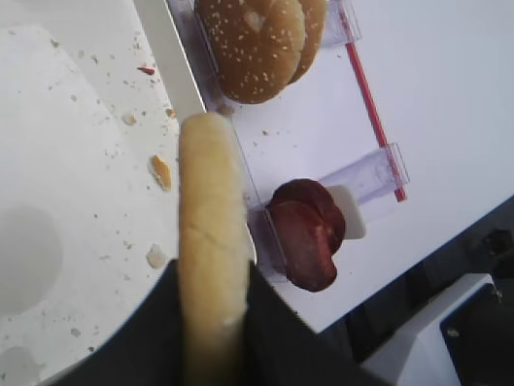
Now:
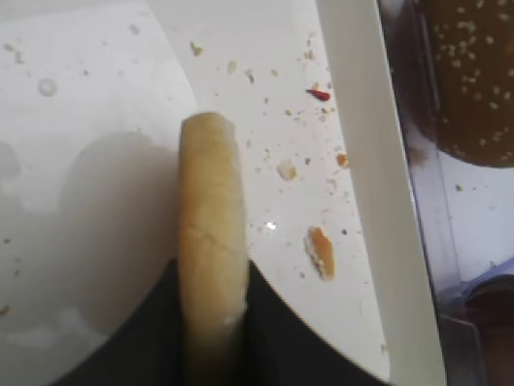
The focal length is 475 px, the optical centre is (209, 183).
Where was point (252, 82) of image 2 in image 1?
[96, 63]
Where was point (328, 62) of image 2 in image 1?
[151, 50]
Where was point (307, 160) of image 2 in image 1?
[143, 113]
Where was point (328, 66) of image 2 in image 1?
[152, 53]
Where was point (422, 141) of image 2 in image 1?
[229, 100]
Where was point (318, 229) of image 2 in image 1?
[156, 157]
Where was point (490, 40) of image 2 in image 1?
[226, 21]
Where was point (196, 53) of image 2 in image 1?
[55, 46]
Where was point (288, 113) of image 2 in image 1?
[125, 82]
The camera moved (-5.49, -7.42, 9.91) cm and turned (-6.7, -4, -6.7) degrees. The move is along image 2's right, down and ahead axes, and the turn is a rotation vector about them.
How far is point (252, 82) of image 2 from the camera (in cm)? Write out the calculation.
Match in image 1: (96, 63)
Lens distortion: small
Corrected for the turn = (96, 63) rotated by (6.7, 4, 6.7) degrees = (145, -7)
Disparity in x = 145 - 252 = -107 px
Pixels from centre = 145 - 209 = -64 px
Depth = (focal length × move right - pixels from centre × move ahead) / disparity = (475 × (-5.49) - (-64) × 9.91) / (-107) = (-2607.75 - (-634.24)) / (-107) = -1973.51 / (-107) = 18.4 cm
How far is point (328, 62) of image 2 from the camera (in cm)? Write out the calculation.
Match in image 1: (151, 50)
Lens distortion: small
Corrected for the turn = (151, 50) rotated by (6.7, 4, 6.7) degrees = (202, -15)
Disparity in x = 202 - 328 = -126 px
Pixels from centre = 202 - 209 = -7 px
Depth = (focal length × move right - pixels from centre × move ahead) / disparity = (475 × (-5.49) - (-7) × 9.91) / (-126) = (-2607.75 - (-69.37)) / (-126) = -2538.38 / (-126) = 20.1 cm
